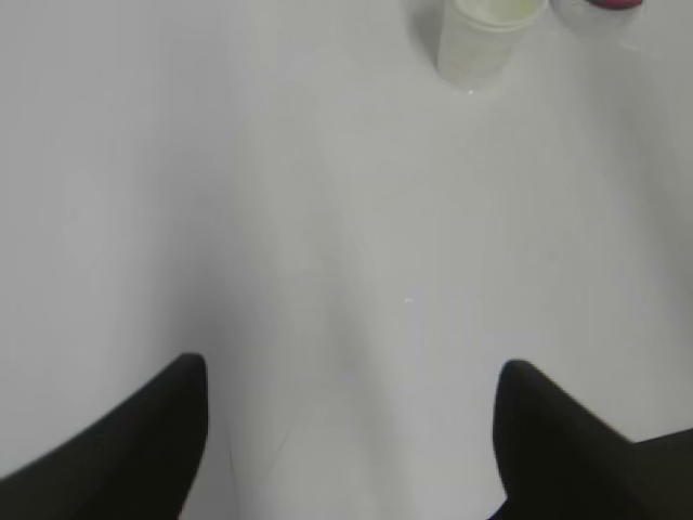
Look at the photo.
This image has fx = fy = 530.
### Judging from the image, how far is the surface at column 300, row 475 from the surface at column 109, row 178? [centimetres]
25 cm

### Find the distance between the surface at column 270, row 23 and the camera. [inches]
18 in

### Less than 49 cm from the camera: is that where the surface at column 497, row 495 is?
yes

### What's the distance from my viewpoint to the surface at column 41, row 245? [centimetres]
38 cm

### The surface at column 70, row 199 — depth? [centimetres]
39 cm

